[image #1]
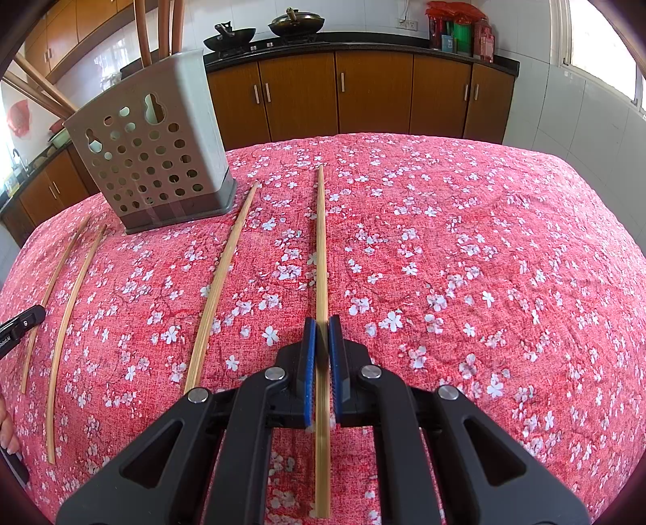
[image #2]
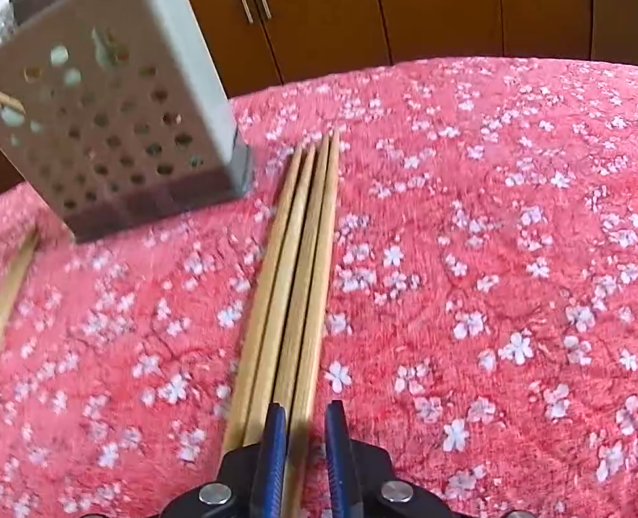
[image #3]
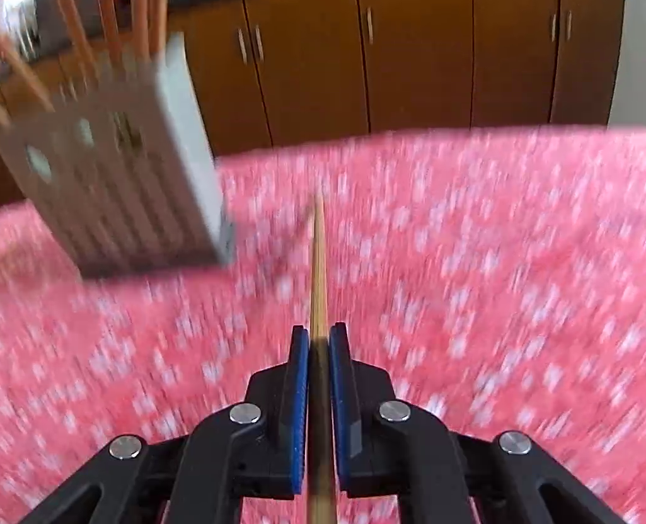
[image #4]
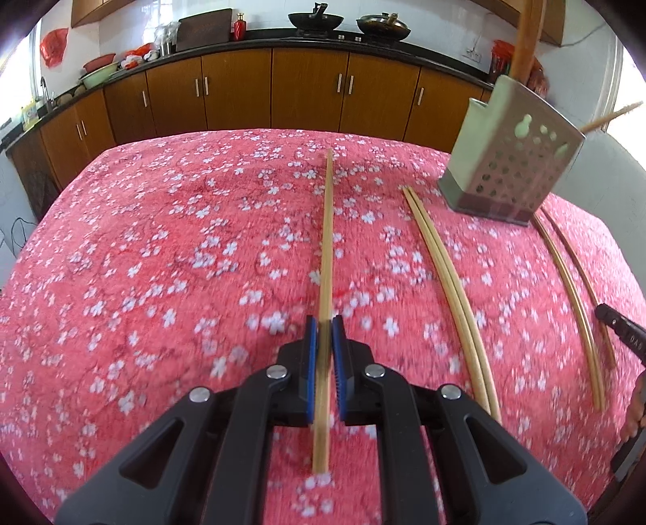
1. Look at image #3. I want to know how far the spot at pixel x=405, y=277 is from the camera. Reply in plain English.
About 23.5 cm from the camera.
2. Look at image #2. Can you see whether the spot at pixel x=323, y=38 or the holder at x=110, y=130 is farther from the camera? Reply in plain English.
I'd go with the spot at pixel x=323, y=38.
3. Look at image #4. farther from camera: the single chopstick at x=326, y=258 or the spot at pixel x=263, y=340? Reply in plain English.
That's the single chopstick at x=326, y=258.
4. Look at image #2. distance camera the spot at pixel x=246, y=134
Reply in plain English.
Somewhere near 27.5 cm.
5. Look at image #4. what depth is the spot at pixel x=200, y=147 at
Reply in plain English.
Looks like 24.9 cm.
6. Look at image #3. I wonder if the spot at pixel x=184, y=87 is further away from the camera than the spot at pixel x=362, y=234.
No
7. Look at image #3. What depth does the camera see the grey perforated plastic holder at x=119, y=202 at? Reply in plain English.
Close to 21.5 cm.
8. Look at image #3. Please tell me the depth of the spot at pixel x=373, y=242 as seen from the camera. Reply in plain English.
The camera is 26.0 cm from the spot at pixel x=373, y=242.
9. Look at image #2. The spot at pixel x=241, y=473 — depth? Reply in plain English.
It's about 8.2 cm away.
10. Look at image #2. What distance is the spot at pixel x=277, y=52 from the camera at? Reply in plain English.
123.1 cm.
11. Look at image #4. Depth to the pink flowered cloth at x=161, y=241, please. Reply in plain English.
It's 15.4 cm away.
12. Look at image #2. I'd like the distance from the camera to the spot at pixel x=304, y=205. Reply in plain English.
It's roughly 20.1 cm from the lens.
